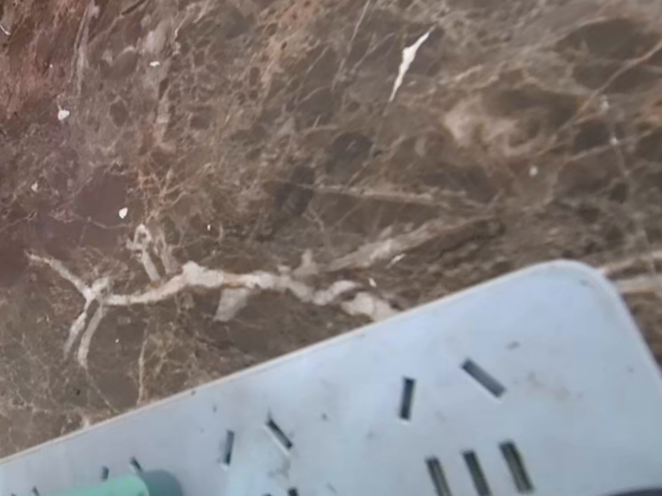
[request] Looking at this photo, what's the depth of the spot at (x=133, y=187)?
[reply] 178 millimeters.
[request] farther from camera: the spot at (x=600, y=332) or the spot at (x=207, y=255)?
[reply] The spot at (x=207, y=255).
[request] I need the actual distance from the spot at (x=600, y=332) to the pale blue power strip @ (x=477, y=415), not the on-screen one.
[reply] 28 millimeters.
[request] Are the camera and the pale blue power strip @ (x=477, y=415) separated by more than 300 millimeters? True or false?
[reply] False.
